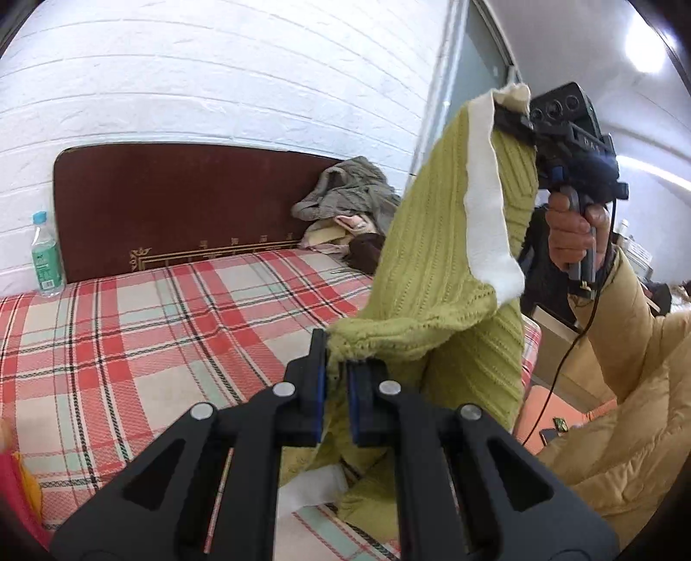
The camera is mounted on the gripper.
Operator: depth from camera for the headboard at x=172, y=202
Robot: Approx. 416 millimetres
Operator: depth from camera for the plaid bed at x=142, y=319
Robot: Approx. 320 millimetres
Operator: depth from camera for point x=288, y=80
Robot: Approx. 498 millimetres
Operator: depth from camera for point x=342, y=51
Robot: Approx. 534 millimetres
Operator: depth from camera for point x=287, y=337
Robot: Approx. 381 millimetres
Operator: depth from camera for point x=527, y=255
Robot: Approx. 1651 millimetres
